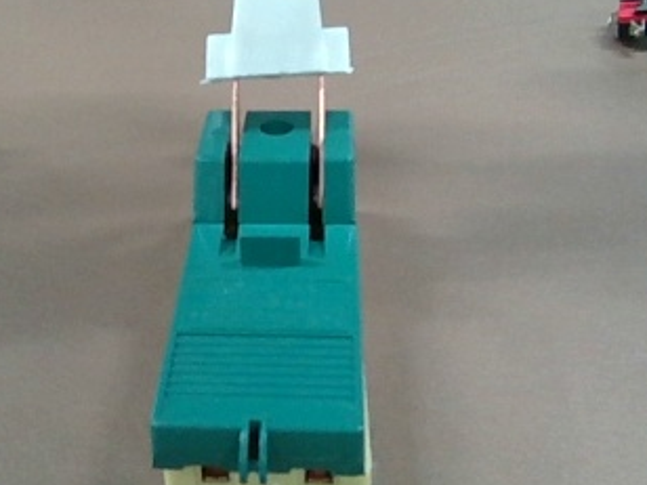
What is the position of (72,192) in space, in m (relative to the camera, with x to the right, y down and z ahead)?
(-0.089, -0.018, 0.283)

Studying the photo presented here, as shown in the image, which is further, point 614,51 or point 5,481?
point 614,51

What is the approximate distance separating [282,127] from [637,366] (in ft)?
0.369

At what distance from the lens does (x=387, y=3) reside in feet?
1.408

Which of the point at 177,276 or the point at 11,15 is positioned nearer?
the point at 177,276

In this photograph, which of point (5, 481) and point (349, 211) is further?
point (349, 211)

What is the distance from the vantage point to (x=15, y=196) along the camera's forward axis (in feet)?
0.922

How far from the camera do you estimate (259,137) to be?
217 millimetres

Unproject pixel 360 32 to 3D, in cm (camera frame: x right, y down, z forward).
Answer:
(1.7, -10.0, 39.9)

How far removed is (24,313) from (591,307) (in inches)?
6.39

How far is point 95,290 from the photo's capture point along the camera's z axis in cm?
23.9

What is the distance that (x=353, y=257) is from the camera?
0.666ft

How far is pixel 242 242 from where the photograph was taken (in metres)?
0.202

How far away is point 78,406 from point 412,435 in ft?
0.275

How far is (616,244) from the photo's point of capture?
261 mm

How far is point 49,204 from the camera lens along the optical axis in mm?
276

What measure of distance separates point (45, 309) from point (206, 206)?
0.062 m

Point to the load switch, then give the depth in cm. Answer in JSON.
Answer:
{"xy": [263, 349], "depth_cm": 17.6}
